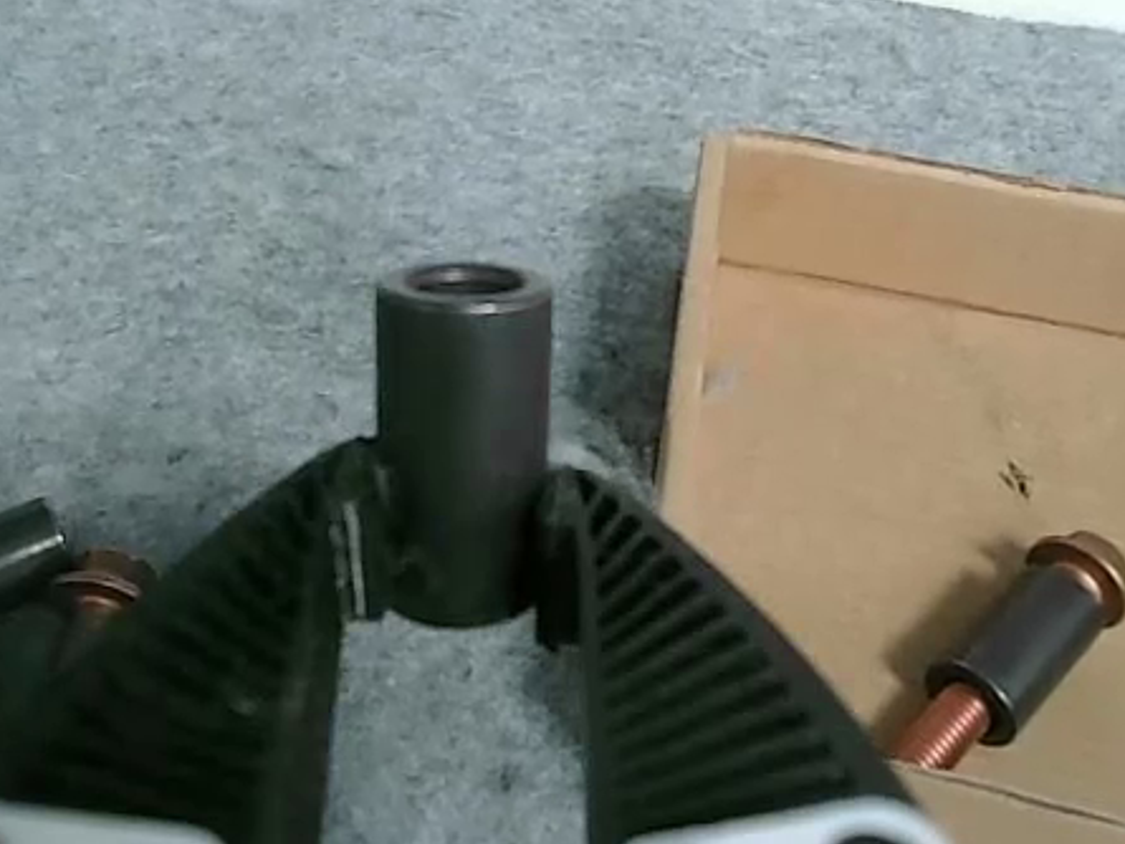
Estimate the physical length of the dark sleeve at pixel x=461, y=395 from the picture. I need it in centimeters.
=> approx. 4.0 cm
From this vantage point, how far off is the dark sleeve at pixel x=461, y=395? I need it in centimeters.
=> approx. 12.0 cm
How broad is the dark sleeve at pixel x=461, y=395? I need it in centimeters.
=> approx. 1.9 cm
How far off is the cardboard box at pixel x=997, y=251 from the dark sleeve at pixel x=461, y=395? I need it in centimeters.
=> approx. 21.7 cm
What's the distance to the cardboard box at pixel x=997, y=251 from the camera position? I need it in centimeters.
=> approx. 29.3 cm
